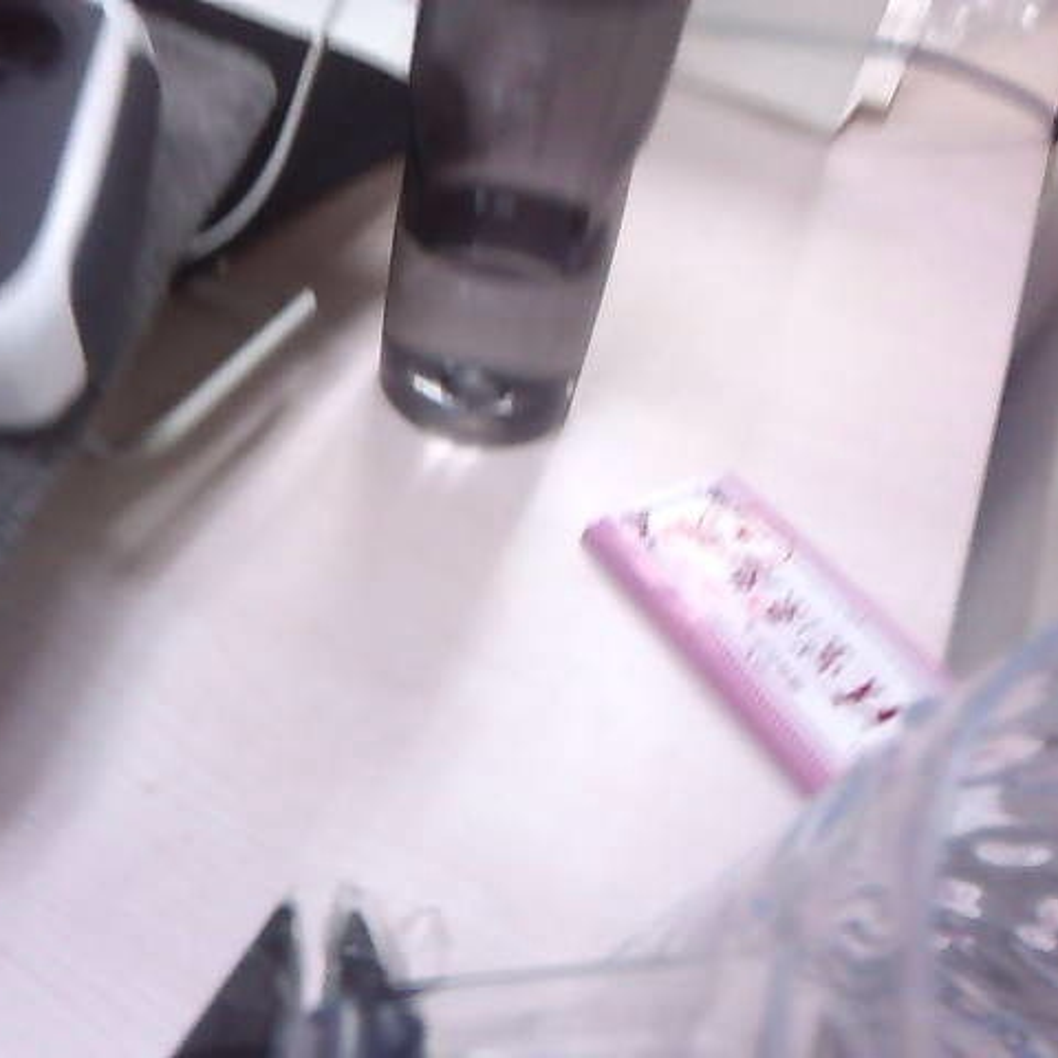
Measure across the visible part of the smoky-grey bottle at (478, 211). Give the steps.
Physical size ≈ 6.5 cm
Opposite edges: (400, 203), (619, 226)
Apparent size = √((619 - 400)² + (226 - 203)²) = 220 px
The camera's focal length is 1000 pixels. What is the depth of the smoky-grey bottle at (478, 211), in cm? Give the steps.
Depth = focal length · physical size / apparent size = 1000 · 6.5 / 220 = 29.5 cm
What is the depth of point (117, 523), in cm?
30.1
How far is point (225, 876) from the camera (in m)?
0.23
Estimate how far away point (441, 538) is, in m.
0.31
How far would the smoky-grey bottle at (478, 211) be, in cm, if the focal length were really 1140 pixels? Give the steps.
Depth = focal length · physical size / apparent size = 1140 · 6.5 / 220 = 33.7 cm
